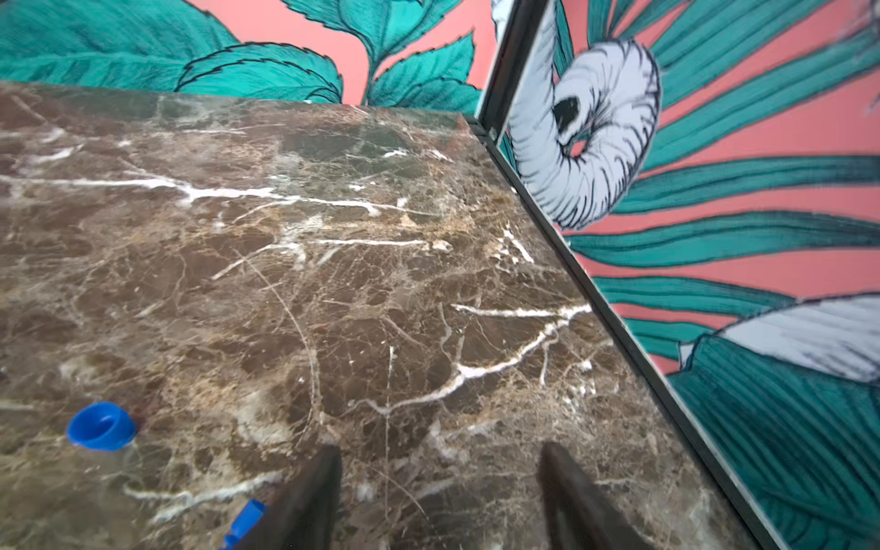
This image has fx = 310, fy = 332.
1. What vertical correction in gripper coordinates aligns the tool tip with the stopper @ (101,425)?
down: 2.1 cm
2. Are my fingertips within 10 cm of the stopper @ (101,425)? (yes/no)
no
